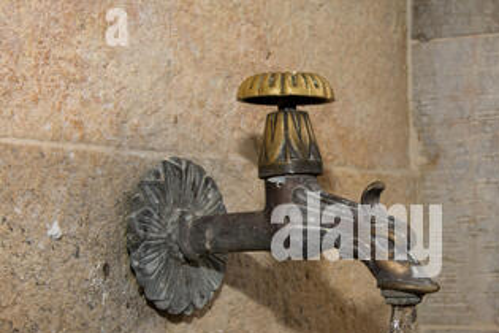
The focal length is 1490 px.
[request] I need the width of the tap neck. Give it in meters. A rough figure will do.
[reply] Maybe 0.04 m.
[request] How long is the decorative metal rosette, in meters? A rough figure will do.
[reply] Roughly 0.08 m.
